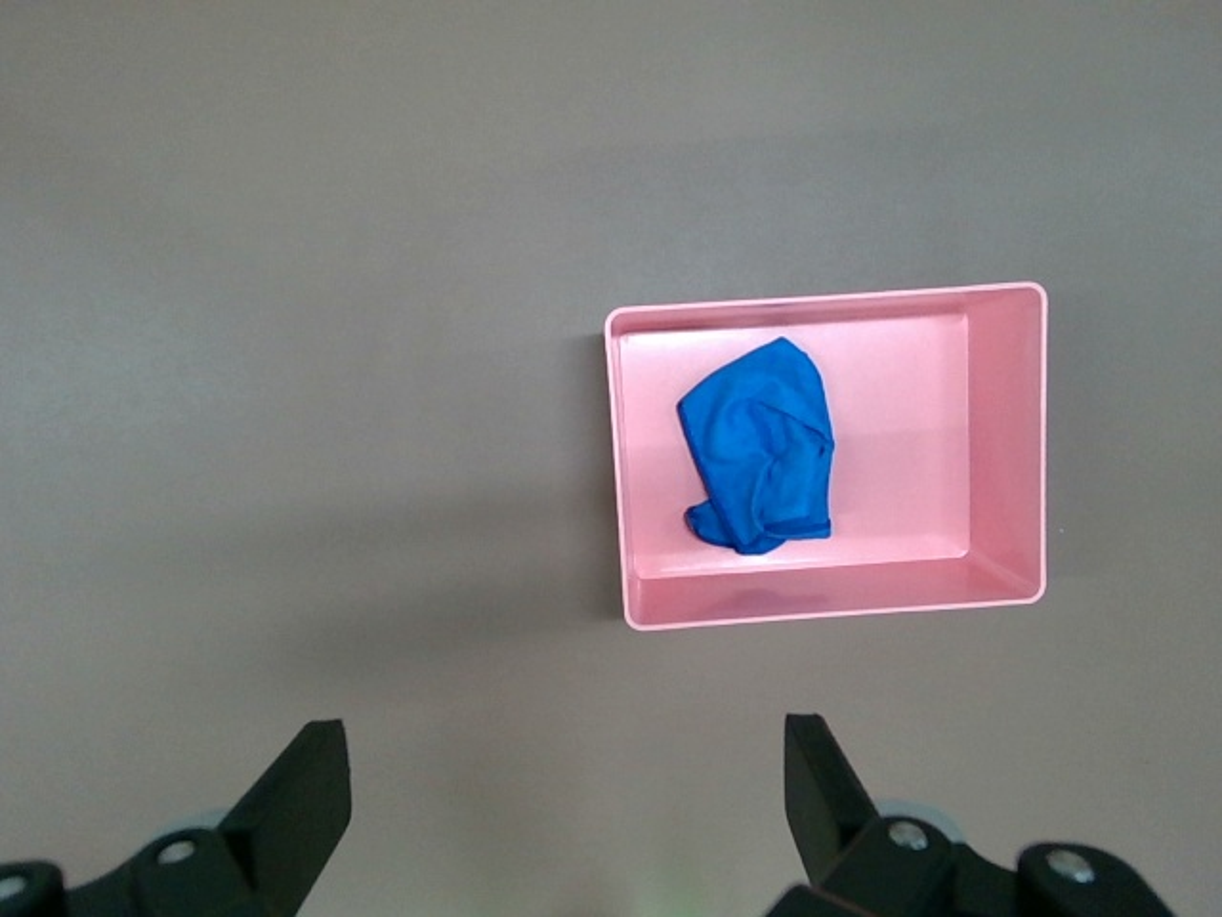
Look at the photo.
Prompt: quick one: in the image, would the pink bin at pixel (x=820, y=600) go down or up to get to the blue trash at pixel (x=758, y=446)?
A. down
B. up
Response: B

Prompt: Is the blue trash at pixel (x=758, y=446) more than 7.2 centimeters wide?
A. Yes
B. No
Response: A

Prompt: Considering only horizontal position, should the pink bin at pixel (x=820, y=600) be moved right or left to be centred in the frame?
A. right
B. left
Response: B

